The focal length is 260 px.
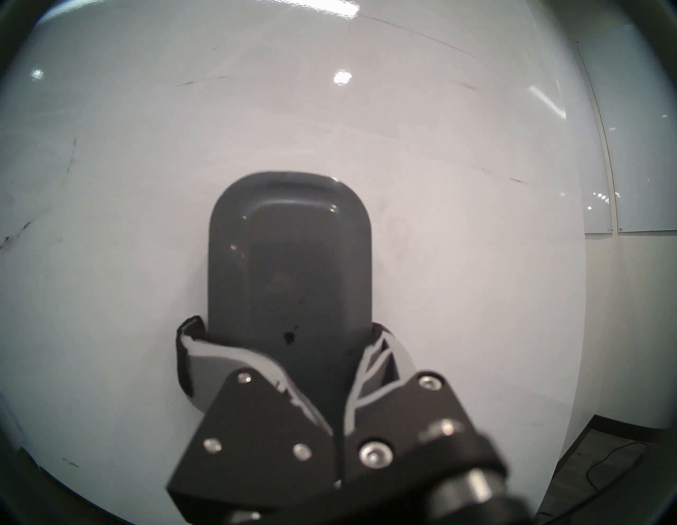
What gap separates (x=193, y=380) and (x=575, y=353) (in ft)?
1.00

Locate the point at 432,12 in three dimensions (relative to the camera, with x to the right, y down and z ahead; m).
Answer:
(0.082, -0.206, 0.179)

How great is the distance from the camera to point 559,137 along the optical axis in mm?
207

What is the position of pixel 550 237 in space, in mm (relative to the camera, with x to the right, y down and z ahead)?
(184, -16, 197)

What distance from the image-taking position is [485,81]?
186mm

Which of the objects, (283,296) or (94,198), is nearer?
(283,296)

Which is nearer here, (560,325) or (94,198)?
(94,198)

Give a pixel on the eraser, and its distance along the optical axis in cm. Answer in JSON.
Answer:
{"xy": [289, 264], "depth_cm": 9.5}

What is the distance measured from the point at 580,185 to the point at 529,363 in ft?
0.59

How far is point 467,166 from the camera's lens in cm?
17.6

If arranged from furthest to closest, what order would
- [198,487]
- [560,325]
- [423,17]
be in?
1. [560,325]
2. [423,17]
3. [198,487]

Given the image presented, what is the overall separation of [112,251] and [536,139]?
0.32 metres

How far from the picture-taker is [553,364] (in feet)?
0.63

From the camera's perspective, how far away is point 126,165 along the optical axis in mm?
126

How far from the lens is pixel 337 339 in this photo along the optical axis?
102 millimetres

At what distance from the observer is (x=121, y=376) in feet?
0.40

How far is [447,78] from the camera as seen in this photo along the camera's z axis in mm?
177

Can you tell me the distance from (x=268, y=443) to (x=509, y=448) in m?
0.23
